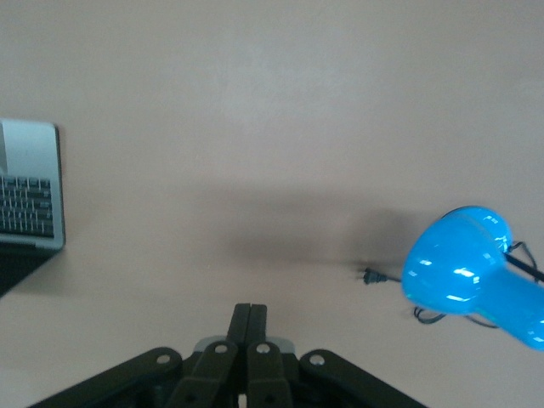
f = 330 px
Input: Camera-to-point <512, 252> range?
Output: Looks like 55.8 centimeters.
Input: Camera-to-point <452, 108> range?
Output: Looks like 50.9 centimeters.
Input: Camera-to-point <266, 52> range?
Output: Looks like 49.5 centimeters.
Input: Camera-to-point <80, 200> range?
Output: Looks like 55.3 centimeters.
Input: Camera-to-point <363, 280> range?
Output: Looks like 57.6 centimeters.
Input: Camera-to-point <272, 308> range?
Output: Looks like 59.3 centimeters.
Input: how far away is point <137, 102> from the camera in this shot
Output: Maybe 51.5 centimeters.
